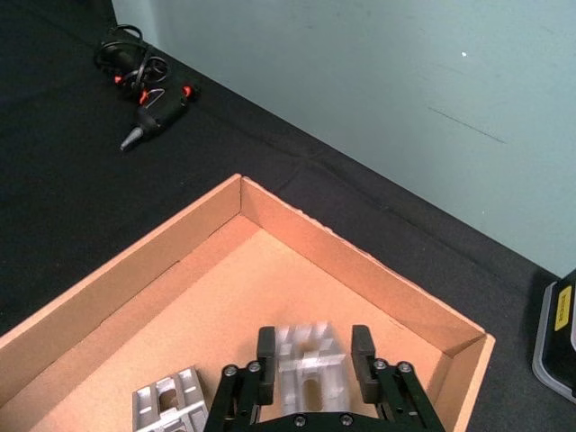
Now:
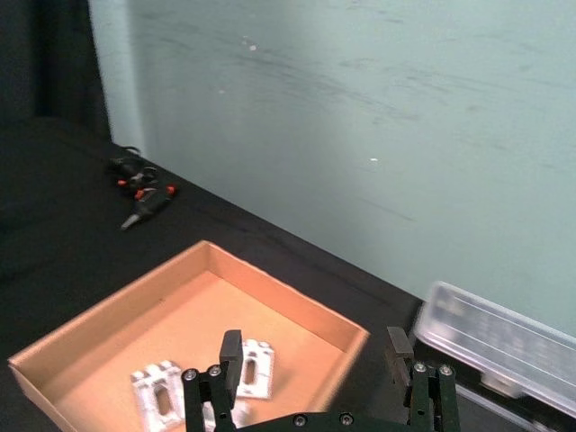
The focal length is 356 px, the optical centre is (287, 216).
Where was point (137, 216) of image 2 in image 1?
[141, 131]
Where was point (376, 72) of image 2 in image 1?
out of view
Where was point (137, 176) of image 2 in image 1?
[139, 71]
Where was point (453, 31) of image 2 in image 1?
out of view
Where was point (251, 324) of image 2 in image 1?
[306, 303]
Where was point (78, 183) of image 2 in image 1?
[62, 79]
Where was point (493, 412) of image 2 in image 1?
out of view
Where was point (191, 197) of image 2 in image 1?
[215, 103]
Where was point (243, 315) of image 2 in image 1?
[294, 288]
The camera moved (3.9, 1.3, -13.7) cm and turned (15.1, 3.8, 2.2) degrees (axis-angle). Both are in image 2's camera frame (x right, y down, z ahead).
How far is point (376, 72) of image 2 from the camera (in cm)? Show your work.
Match in image 1: out of view, so can't triangulate
Depth ≈ 61.5 cm
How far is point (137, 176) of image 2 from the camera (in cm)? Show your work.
Match in image 1: (139, 71)
Lens distortion: small
Without the rotation = (139, 71) rotated by (-15.1, -3.8, -2.2) degrees = (118, 175)
Disparity in x = 118 − 137 = -19 px
Pixels from centre = 118 − 287 = -169 px
Depth = (focal length × move right − pixels from centre × move ahead) ÷ disparity = (356 × 3.9 − (-169) × (-13.7)) ÷ (-19) = (1388.4 − 2315.3) ÷ (-19) = -926.9 ÷ (-19) = 48.8 cm
